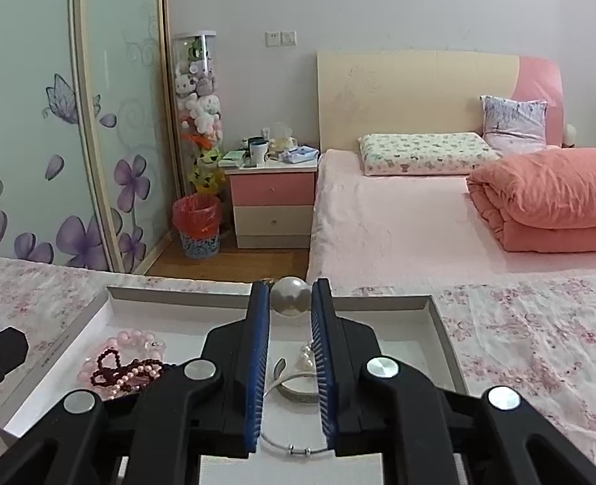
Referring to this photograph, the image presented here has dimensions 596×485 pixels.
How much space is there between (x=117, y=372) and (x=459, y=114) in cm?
213.0

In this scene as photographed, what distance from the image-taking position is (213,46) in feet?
6.484

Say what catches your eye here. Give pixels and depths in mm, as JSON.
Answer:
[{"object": "tray", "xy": [442, 342], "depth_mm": 302}, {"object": "large white pearl", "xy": [290, 295], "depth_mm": 121}]

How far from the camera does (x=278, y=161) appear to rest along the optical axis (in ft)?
6.509

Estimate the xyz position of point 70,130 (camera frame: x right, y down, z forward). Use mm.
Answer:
(-885, -410, 1312)

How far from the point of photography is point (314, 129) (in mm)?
2177

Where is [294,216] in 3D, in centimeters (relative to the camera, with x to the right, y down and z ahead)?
(-2.0, -13.1, 201.9)

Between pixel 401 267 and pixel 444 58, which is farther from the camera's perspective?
pixel 444 58

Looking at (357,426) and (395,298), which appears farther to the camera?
(395,298)

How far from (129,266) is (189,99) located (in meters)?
0.928

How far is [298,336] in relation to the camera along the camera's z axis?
0.356 metres

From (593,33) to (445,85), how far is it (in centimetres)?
119.1

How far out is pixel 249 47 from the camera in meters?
2.008

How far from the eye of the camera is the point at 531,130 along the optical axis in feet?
6.017

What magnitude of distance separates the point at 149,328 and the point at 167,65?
209.6cm

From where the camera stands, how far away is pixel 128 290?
1.237 ft

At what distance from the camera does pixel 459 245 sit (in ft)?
3.726
